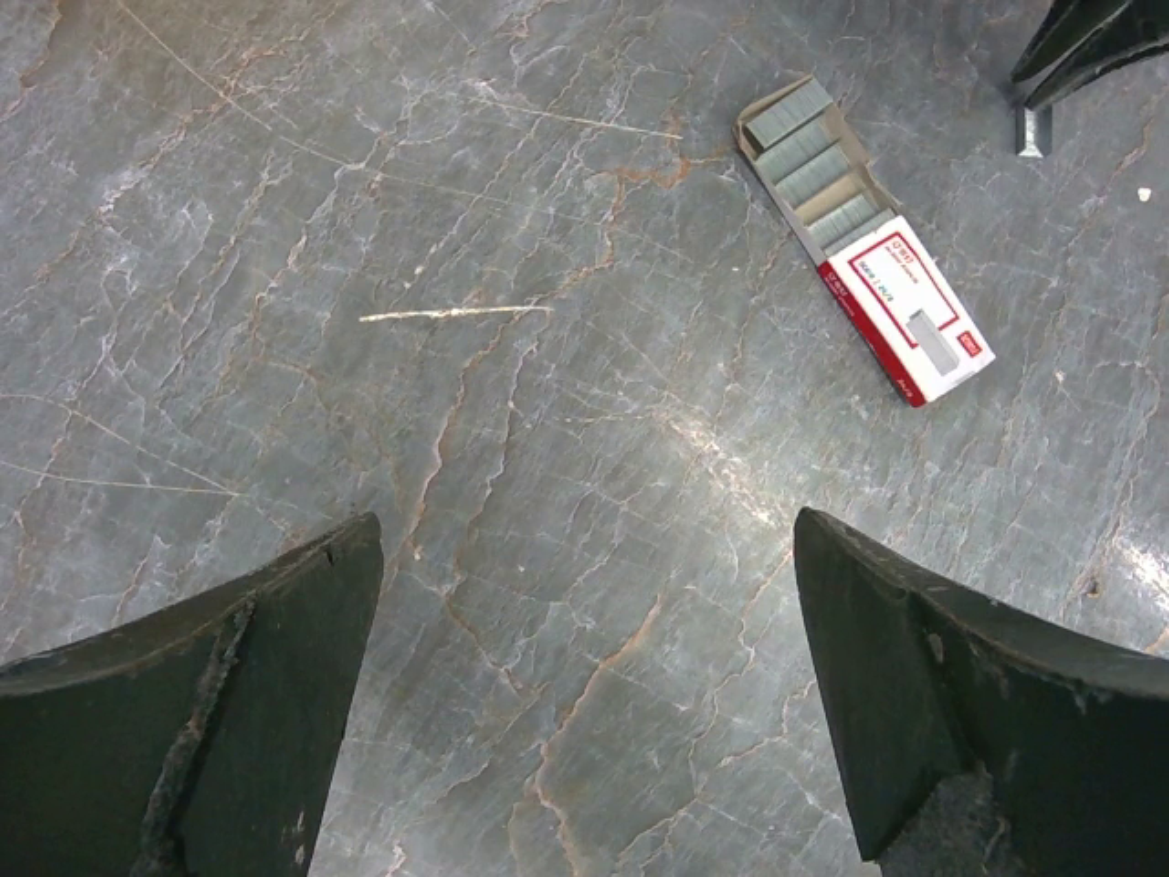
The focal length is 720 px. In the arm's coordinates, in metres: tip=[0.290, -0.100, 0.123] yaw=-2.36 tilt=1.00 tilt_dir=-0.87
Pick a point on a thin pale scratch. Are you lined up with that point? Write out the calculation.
Thin pale scratch: at (505, 309)
Going straight down, the gripper lands at: (549, 534)
Gap right in the picture ≈ -0.017 m
Gap up in the picture ≈ 0.083 m
Picture right, in the arm's axes = (cos(yaw), sin(yaw)) = (cos(-2.36), sin(-2.36)) = (-0.710, -0.704)
Picture up, in the arm's axes = (-sin(yaw), cos(yaw)) = (0.704, -0.710)
Move = gap right × picture right + gap up × picture up = -0.017 × (-0.710, -0.704) + 0.083 × (0.704, -0.710) = (0.071, -0.047) m
Target = tip + move = (0.290, -0.100) + (0.071, -0.047) = (0.361, -0.147) m
Length of the move = √(0.071² + (-0.047)²) = 0.085 m
Lined up (within 0.02 m)? 0.085 ≥ 0.02, so no
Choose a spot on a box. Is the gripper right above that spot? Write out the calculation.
Box: at (810, 159)
Going straight down, the gripper lands at: (549, 534)
Gap right in the picture ≈ 0.105 m
Gap up in the picture ≈ 0.152 m
Picture right, in the arm's axes = (cos(yaw), sin(yaw)) = (cos(-2.36), sin(-2.36)) = (-0.710, -0.704)
Picture up, in the arm's axes = (-sin(yaw), cos(yaw)) = (0.704, -0.710)
Move = gap right × picture right + gap up × picture up = 0.105 × (-0.710, -0.704) + 0.152 × (0.704, -0.710) = (0.032, -0.182) m
Target = tip + move = (0.290, -0.100) + (0.032, -0.182) = (0.322, -0.282) m
Length of the move = √(0.032² + (-0.182)²) = 0.185 m
Lined up (within 0.02 m)? 0.185 ≥ 0.02, so no
